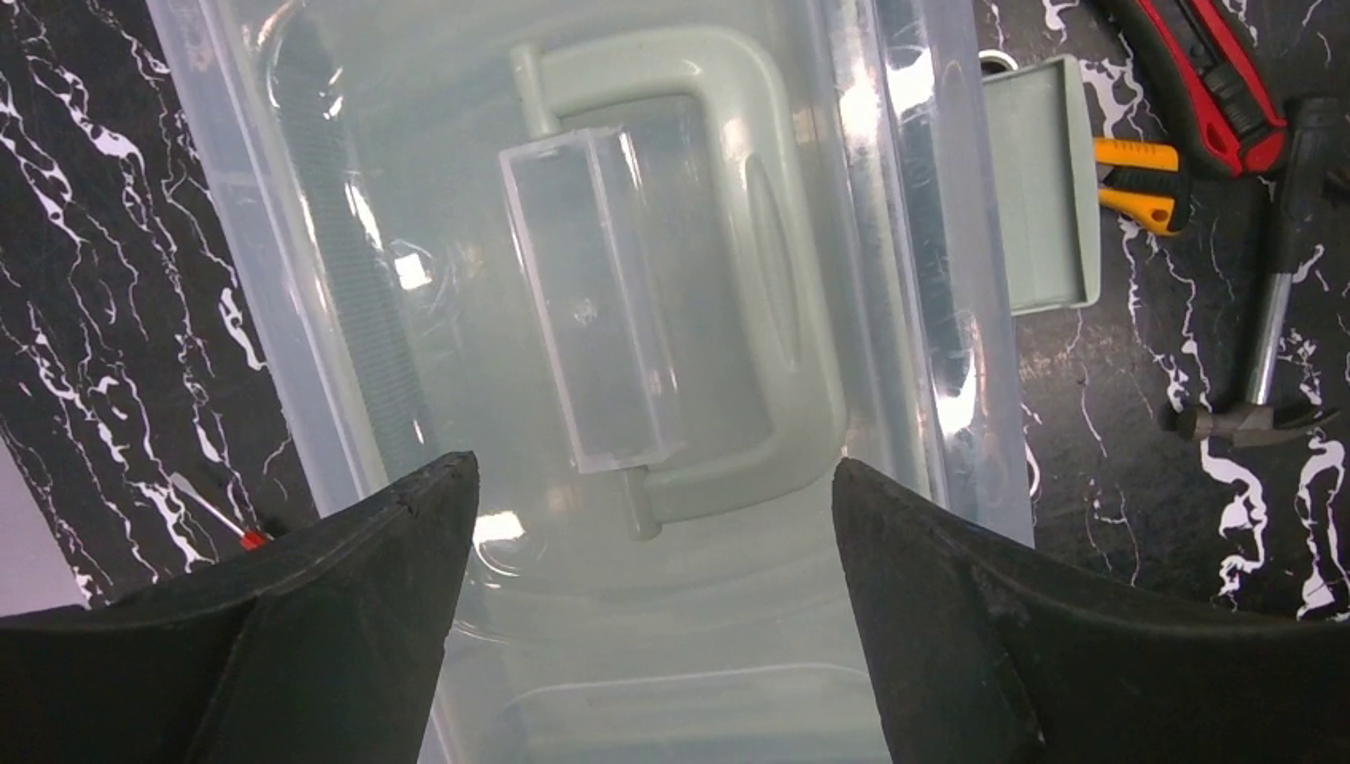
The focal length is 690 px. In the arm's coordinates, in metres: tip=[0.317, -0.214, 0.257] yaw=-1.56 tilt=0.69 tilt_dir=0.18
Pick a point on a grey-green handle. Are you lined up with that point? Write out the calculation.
Grey-green handle: pixel (706, 62)
Spot straight below the gripper: (665, 441)
Gap right in the picture ≈ 0.008 m
Gap up in the picture ≈ 0.089 m
Picture right, in the arm's axes = (cos(yaw), sin(yaw)) = (cos(-1.56), sin(-1.56)) = (0.011, -1.000)
Picture up, in the arm's axes = (-sin(yaw), cos(yaw)) = (1.000, 0.011)
Move = gap right × picture right + gap up × picture up = 0.008 × (0.011, -1.000) + 0.089 × (1.000, 0.011) = (0.089, -0.007) m
Goal = tip + move = (0.317, -0.214) + (0.089, -0.007) = (0.406, -0.221) m
Length of the move = √(0.089² + (-0.007)²) = 0.089 m
Lined up (within 0.02 m)? 0.089 ≥ 0.02, so no
